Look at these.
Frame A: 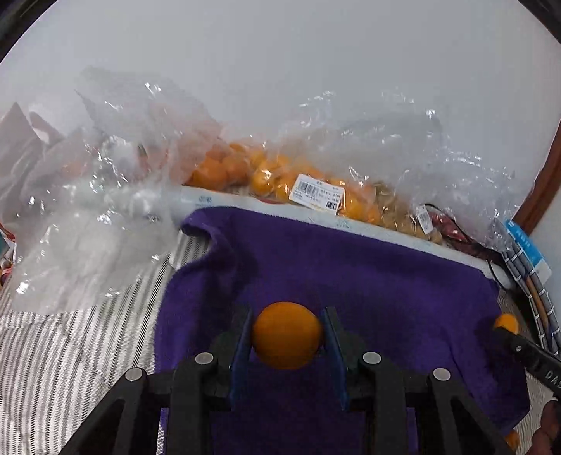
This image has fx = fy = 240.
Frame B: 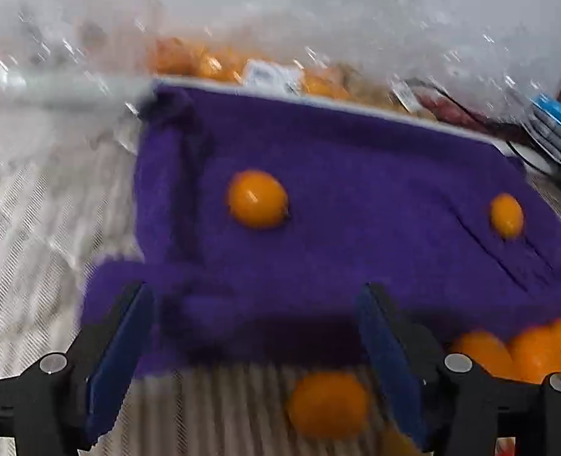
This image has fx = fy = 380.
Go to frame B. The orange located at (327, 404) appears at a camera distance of 0.141 m.
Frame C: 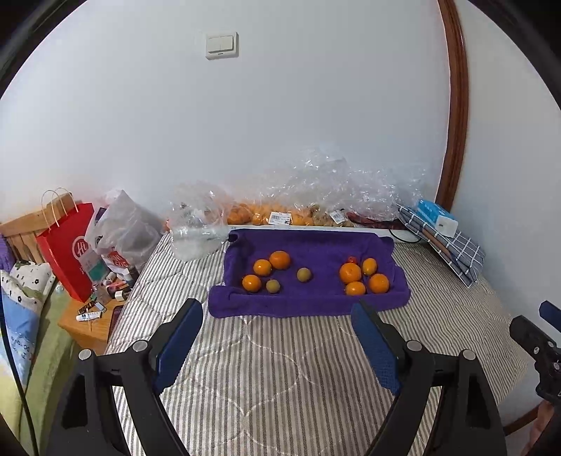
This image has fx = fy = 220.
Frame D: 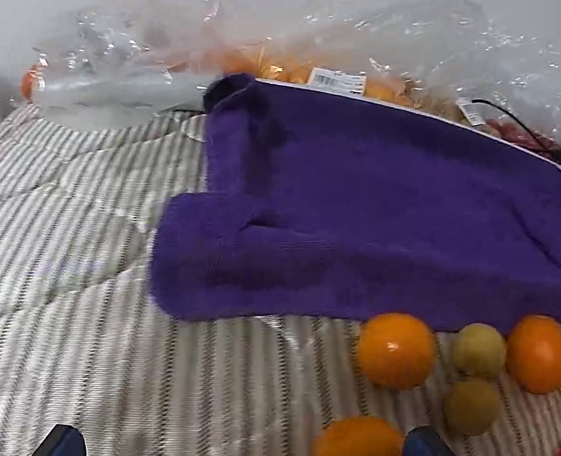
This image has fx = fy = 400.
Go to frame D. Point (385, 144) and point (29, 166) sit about 0.284 m from each other.
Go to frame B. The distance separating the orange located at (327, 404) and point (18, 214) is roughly 0.204 m.
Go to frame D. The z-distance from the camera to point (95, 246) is 0.197 m.
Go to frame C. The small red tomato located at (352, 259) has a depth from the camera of 0.436 m.
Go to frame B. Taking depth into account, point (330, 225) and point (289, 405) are 0.132 m apart.
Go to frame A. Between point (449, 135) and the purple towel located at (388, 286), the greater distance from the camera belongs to point (449, 135).
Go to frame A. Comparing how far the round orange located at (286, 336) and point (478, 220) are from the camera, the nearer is the round orange located at (286, 336).
